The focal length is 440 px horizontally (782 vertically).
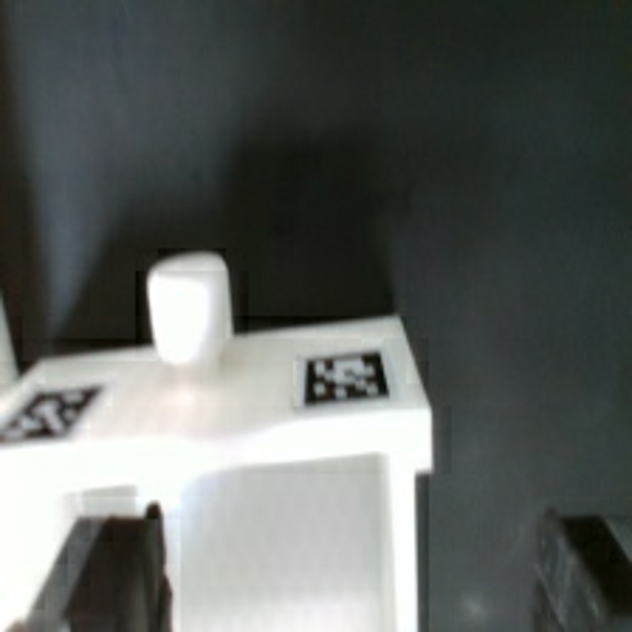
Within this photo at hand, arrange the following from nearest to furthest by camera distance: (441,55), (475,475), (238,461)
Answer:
(238,461) < (441,55) < (475,475)

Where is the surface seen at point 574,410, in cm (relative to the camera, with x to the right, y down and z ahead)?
(8.0, 1.8, 14.2)

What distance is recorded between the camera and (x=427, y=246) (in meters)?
0.135

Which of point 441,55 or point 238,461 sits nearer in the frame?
point 238,461

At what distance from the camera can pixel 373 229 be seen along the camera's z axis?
0.440ft

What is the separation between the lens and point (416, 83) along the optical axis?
5.00 inches

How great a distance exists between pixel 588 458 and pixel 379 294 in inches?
2.95

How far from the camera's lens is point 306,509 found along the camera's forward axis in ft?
0.483

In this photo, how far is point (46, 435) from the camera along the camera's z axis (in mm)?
105

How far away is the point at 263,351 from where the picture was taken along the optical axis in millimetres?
127

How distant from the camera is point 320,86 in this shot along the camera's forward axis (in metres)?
0.128

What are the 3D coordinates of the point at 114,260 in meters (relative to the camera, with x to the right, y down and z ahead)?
(-0.063, -0.009, 0.137)

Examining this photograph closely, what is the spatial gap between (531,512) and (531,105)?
7.4 centimetres

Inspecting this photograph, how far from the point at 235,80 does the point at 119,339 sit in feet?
0.193

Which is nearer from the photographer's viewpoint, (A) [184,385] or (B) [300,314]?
(A) [184,385]

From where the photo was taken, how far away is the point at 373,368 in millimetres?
112

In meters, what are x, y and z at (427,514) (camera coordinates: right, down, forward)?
(0.036, 0.038, 0.149)

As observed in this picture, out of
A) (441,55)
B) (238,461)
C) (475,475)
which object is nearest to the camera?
(238,461)

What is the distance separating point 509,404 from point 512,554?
31 millimetres

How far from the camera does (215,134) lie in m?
0.130

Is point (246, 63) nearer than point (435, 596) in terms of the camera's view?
Yes

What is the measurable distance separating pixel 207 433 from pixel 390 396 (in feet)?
0.136

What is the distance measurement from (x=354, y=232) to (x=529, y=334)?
57 mm
